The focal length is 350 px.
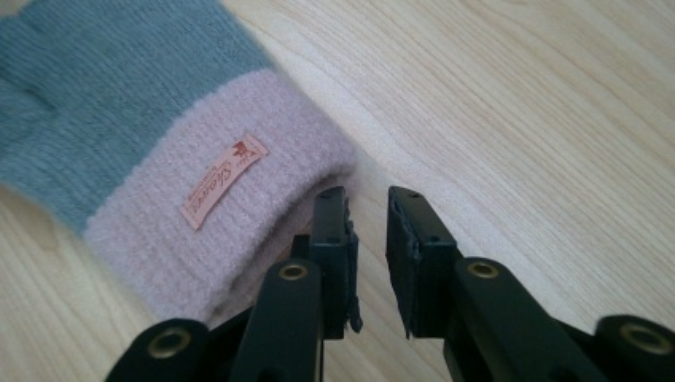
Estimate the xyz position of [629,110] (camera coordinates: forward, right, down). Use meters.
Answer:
(0.156, 0.133, -0.036)

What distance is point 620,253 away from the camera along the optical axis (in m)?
0.138

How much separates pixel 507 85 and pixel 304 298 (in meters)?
0.145

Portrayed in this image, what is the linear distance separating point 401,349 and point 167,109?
129 mm

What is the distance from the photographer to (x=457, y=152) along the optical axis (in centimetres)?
14.8

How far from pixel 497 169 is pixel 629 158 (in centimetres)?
6.0

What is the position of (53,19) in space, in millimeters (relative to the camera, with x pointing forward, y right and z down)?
(147, -121, -73)

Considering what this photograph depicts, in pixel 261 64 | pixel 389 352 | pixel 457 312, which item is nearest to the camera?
pixel 457 312

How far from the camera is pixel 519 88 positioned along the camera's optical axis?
158 millimetres

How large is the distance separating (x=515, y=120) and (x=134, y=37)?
0.171 m

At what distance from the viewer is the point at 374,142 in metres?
0.149

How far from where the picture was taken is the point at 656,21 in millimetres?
169

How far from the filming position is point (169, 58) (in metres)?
0.147

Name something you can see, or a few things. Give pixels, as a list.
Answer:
- small pink label [222, 182]
- pink cuff [263, 120]

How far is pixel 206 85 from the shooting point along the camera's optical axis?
0.464 feet

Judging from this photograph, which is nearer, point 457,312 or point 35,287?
point 457,312

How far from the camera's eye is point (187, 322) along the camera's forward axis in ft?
0.199

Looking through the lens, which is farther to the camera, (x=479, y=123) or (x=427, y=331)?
(x=479, y=123)
